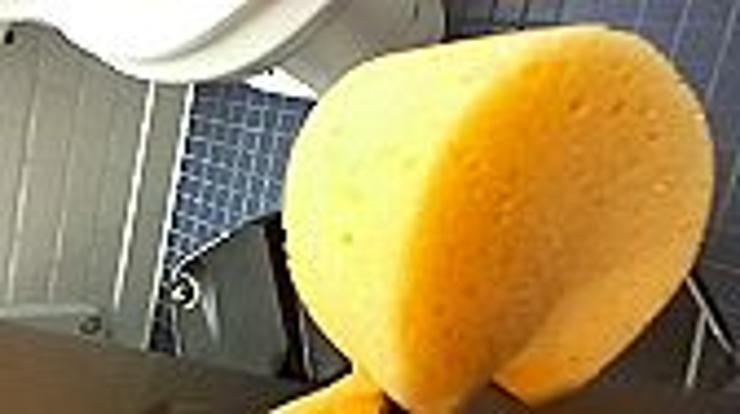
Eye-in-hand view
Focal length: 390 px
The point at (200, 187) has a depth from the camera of 103 centimetres.
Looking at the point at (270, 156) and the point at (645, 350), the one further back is the point at (270, 156).
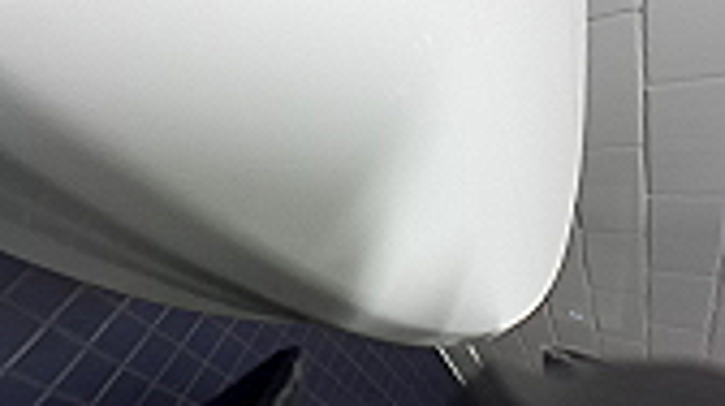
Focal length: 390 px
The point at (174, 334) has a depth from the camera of 53 centimetres.
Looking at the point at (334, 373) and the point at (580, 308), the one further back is the point at (334, 373).
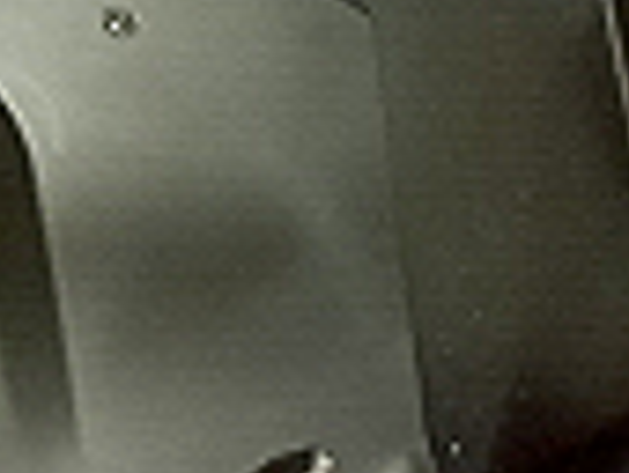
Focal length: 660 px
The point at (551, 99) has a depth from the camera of 35 centimetres.
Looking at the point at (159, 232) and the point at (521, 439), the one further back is the point at (521, 439).
